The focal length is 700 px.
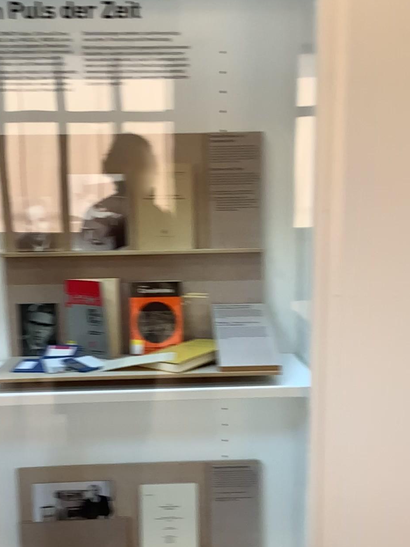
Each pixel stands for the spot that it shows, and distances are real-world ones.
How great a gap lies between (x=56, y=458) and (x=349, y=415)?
88 cm

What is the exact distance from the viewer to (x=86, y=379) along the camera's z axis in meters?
1.68

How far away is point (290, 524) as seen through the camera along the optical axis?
2.07 metres

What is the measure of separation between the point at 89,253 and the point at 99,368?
36 cm

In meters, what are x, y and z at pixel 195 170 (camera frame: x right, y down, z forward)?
(-0.03, -0.28, 1.94)

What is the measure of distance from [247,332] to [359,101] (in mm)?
672

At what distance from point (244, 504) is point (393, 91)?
1.22 metres

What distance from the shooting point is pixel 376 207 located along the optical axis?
5.32ft

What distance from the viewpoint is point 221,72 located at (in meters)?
1.93

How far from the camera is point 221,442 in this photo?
2051 mm

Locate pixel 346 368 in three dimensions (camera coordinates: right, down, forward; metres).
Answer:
(0.34, 0.23, 1.66)

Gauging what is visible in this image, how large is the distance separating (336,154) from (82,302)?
768 mm

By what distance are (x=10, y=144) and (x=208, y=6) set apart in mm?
640

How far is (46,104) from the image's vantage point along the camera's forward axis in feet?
6.26

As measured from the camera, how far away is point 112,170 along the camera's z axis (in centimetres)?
192

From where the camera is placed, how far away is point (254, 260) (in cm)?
199

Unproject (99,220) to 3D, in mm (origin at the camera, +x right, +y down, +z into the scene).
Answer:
(-271, -135, 1803)

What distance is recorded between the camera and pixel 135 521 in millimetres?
2037
